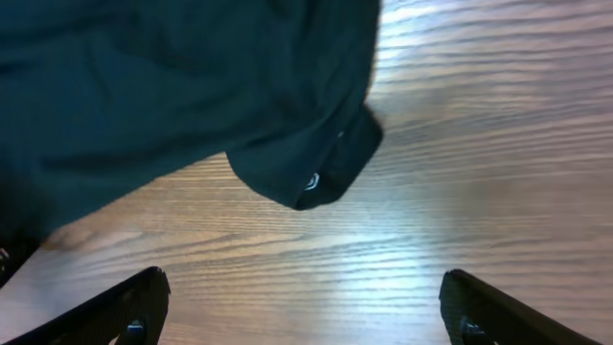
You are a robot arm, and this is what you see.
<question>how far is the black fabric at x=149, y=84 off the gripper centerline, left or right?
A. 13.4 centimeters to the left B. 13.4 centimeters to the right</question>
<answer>A</answer>
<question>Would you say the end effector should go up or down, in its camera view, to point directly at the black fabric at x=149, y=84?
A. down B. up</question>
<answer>B</answer>
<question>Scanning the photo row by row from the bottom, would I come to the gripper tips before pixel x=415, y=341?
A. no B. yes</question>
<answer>A</answer>
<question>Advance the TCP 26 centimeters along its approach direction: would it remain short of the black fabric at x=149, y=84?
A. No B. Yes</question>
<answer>A</answer>
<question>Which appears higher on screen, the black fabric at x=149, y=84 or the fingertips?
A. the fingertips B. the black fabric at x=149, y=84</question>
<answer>B</answer>
